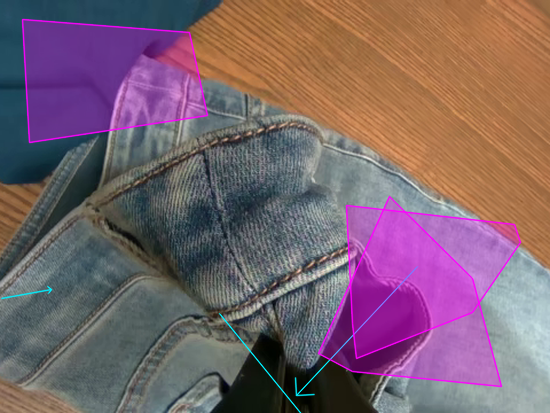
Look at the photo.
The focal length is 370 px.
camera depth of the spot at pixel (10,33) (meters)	0.193
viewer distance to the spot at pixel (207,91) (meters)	0.255
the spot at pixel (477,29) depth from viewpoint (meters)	0.331
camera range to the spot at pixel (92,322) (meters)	0.215
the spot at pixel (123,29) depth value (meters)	0.212
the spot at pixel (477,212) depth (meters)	0.308
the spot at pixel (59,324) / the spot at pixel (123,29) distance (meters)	0.167
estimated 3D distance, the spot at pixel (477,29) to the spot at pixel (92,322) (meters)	0.387
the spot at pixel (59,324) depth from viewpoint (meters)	0.211
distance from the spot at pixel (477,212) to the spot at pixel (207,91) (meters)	0.240
